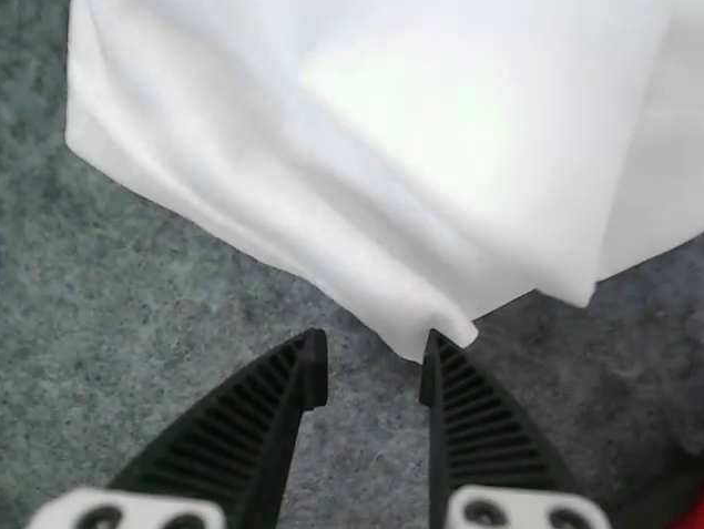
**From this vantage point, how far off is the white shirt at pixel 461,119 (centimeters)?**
Roughly 11 centimeters

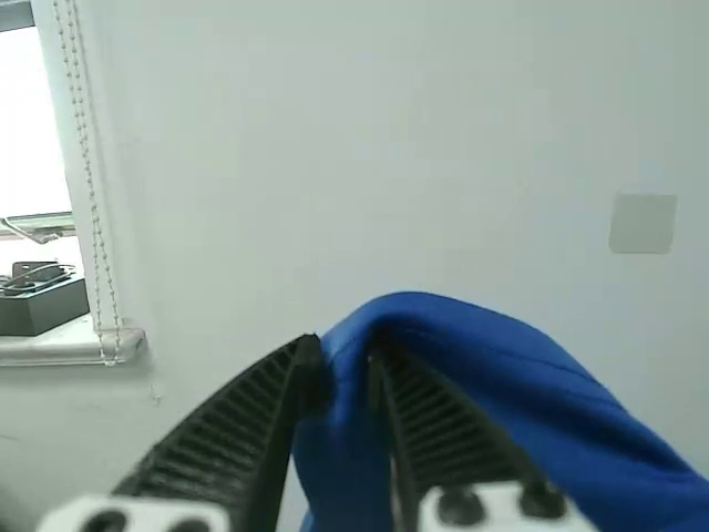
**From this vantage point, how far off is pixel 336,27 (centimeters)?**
Roughly 49 centimeters

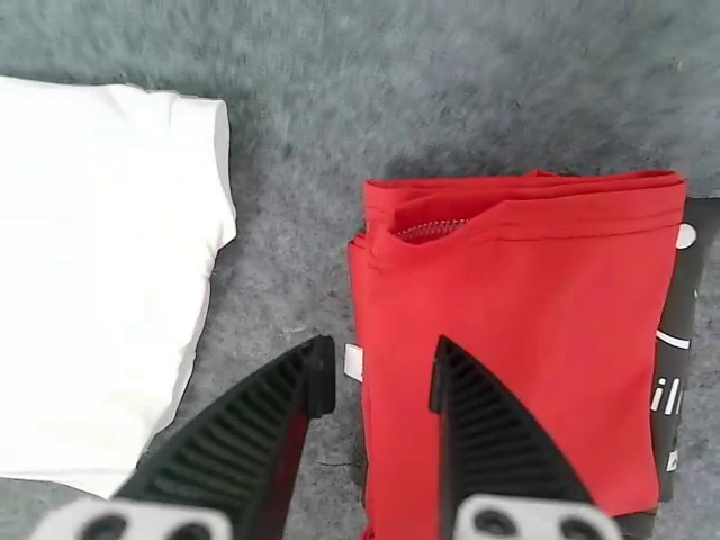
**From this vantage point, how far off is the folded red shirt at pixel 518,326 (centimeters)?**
Roughly 21 centimeters

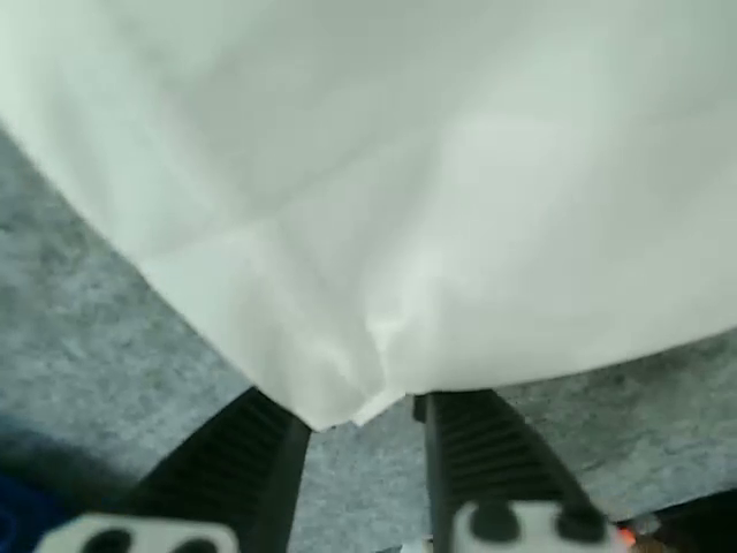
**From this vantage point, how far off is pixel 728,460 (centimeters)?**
Roughly 21 centimeters

